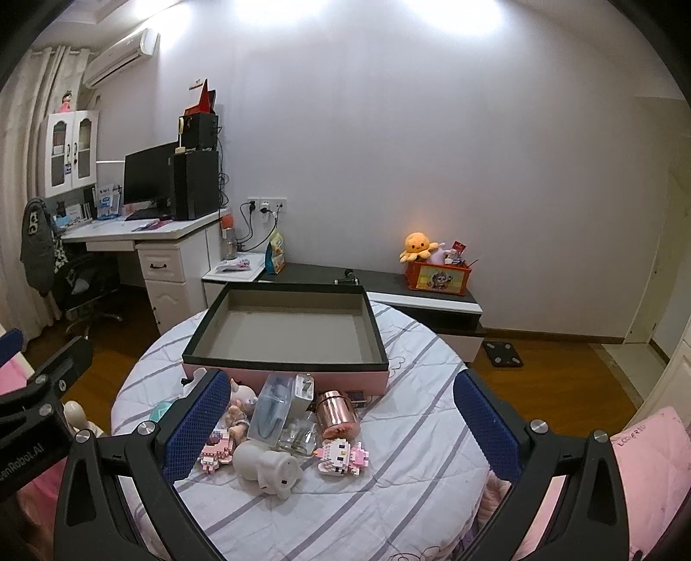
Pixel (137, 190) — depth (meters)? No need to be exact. 1.27 meters
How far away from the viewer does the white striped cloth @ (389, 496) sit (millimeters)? 217 millimeters
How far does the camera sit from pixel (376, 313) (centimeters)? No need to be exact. 54 centimeters
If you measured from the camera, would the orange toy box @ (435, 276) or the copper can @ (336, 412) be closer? the copper can
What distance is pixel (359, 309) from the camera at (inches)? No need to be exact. 21 inches
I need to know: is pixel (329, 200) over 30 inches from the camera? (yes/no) yes
